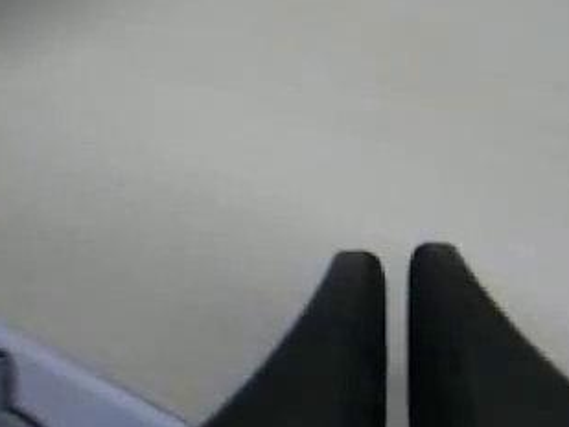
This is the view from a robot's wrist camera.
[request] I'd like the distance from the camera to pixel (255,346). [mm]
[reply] 228 mm.
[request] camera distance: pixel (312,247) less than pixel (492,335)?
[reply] No.
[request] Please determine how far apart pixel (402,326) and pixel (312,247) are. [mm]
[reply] 29 mm.
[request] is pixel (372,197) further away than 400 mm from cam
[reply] No.
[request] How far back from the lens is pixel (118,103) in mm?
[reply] 238 mm.
